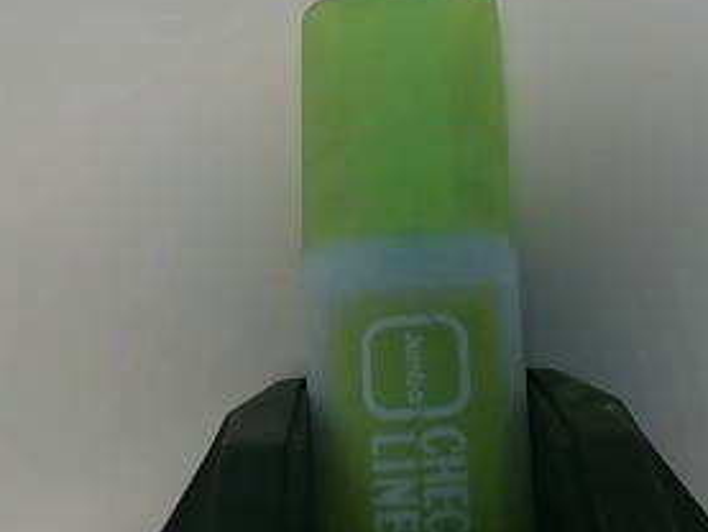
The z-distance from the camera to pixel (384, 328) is 10.9 cm.
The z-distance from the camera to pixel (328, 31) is 12.0 cm.
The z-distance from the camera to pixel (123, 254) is 15.0 cm.
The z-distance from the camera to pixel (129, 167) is 15.5 cm.
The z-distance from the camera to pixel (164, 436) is 14.0 cm.
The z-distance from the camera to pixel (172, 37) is 16.0 cm.
